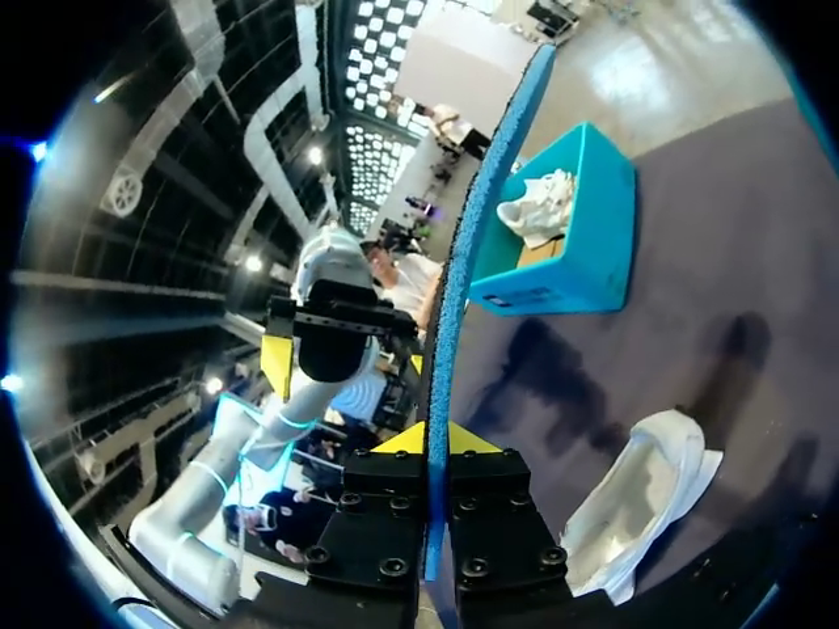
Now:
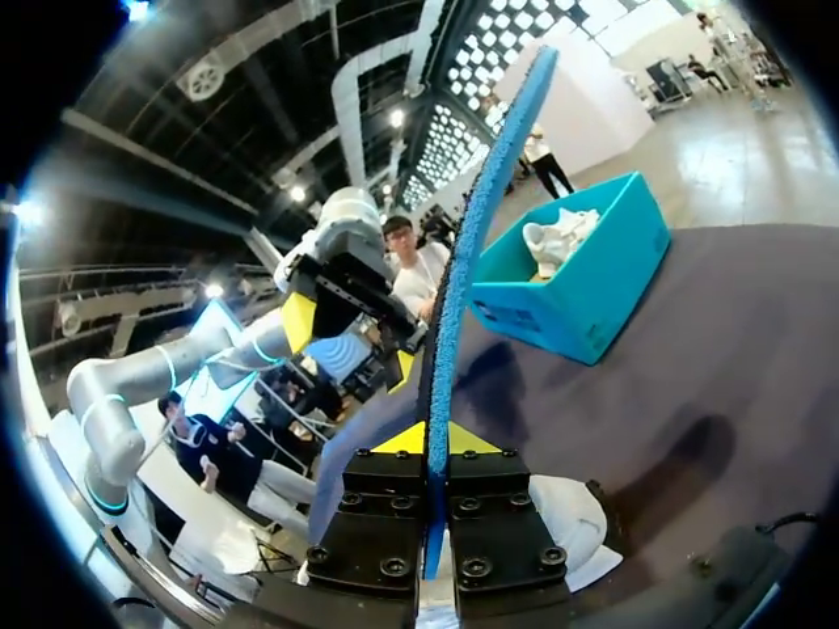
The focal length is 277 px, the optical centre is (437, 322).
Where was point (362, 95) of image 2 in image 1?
[275, 146]
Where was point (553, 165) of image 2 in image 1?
[479, 138]
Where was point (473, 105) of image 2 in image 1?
[381, 113]
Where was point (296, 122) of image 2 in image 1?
[225, 197]
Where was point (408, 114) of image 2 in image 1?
[324, 147]
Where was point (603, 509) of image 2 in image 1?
[696, 422]
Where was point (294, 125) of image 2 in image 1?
[224, 201]
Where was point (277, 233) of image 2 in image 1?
[250, 308]
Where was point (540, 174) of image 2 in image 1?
[472, 151]
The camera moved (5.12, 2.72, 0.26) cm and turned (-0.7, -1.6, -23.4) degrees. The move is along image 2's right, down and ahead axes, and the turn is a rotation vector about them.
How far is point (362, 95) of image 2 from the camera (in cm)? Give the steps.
Same point in image 1: (275, 146)
Lens distortion: too large to triangulate
Estimated depth: about 424.8 cm
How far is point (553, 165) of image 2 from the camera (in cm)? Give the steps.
Same point in image 1: (479, 138)
Lens distortion: too large to triangulate
Estimated depth: about 314.8 cm
